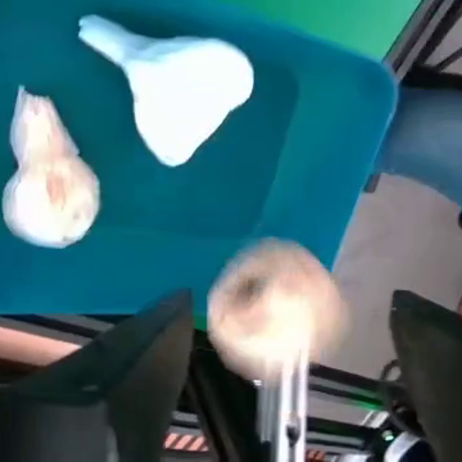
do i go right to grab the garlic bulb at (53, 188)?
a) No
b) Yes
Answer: a
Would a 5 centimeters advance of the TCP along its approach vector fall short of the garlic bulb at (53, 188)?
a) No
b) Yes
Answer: b
